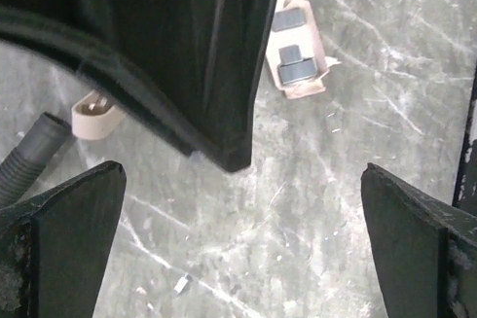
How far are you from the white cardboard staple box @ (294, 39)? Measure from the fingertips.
181mm
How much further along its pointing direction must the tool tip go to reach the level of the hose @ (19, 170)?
70mm
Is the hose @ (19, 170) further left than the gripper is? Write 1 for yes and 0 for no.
1
